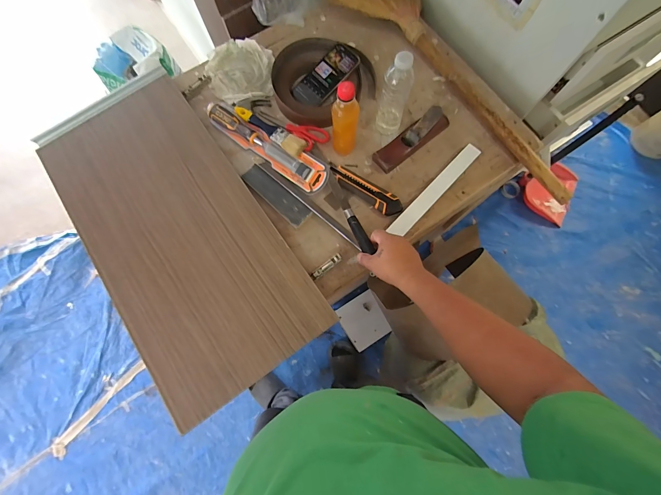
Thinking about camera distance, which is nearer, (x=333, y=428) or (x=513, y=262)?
(x=333, y=428)

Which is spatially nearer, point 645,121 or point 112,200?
point 112,200

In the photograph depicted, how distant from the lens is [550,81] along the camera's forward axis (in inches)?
25.59

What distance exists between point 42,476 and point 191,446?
61.2 centimetres

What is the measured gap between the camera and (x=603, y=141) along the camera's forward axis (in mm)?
1483

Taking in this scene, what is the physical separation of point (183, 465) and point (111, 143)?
1.222m

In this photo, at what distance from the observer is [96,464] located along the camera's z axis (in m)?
1.200

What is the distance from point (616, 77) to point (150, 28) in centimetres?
212.0

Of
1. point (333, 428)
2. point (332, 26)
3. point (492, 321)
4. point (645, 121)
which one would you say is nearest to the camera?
point (333, 428)

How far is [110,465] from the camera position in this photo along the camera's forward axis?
119.1 cm

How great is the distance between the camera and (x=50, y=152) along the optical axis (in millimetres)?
666

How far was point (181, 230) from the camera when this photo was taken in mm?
612

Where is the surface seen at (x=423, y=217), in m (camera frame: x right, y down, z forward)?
(0.196, -0.063, 0.632)

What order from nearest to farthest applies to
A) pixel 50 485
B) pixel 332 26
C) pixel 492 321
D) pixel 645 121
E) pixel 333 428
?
pixel 333 428, pixel 492 321, pixel 332 26, pixel 50 485, pixel 645 121

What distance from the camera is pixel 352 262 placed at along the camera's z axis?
2.023ft

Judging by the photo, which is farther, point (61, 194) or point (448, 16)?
point (448, 16)

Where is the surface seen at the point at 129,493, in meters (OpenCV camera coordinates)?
(-0.790, 0.969, 1.177)

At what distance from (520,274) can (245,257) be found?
1276 mm

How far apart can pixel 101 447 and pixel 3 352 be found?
23.44 inches

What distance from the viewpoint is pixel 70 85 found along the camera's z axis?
67.97 inches

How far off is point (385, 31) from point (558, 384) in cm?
82.5

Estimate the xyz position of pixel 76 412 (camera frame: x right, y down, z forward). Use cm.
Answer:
(-105.4, 68.4, 124.3)

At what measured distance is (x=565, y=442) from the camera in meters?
0.231
